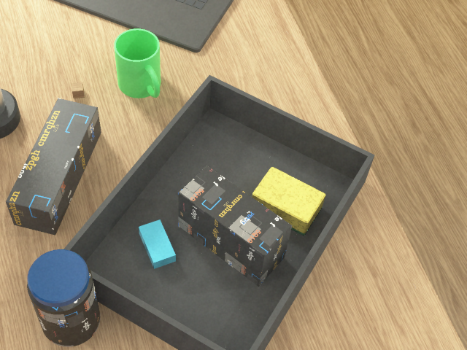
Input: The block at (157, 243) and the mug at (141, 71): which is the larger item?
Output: the mug
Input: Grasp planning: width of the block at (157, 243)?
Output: ~3.6cm
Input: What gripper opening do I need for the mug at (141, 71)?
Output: ~7.1cm
